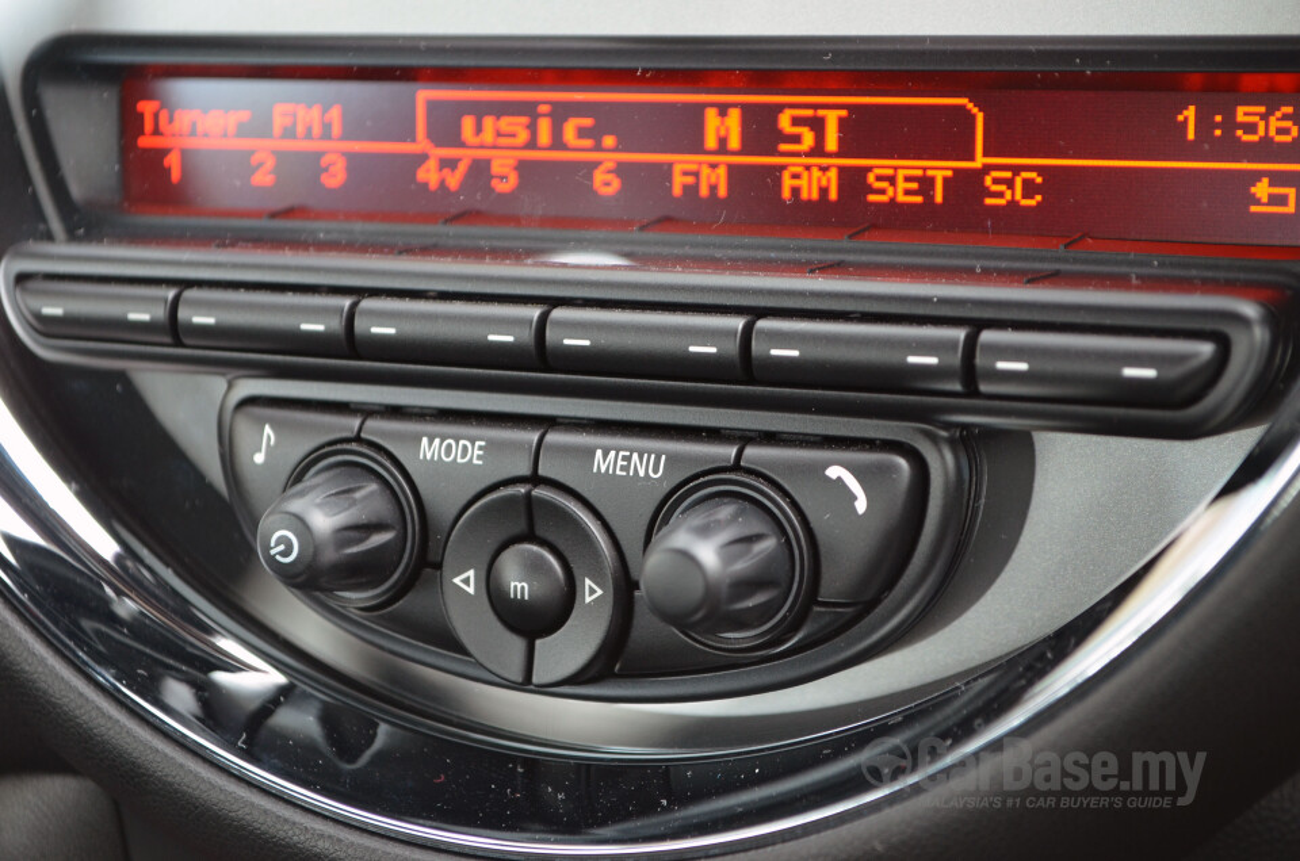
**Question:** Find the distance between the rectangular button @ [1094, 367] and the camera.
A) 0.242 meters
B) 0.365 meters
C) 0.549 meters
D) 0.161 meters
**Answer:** A) 0.242 meters

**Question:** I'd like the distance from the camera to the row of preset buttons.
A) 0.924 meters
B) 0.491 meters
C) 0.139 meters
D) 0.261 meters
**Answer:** D) 0.261 meters

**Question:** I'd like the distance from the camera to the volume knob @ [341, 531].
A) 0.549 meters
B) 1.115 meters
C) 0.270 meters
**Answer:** C) 0.270 meters

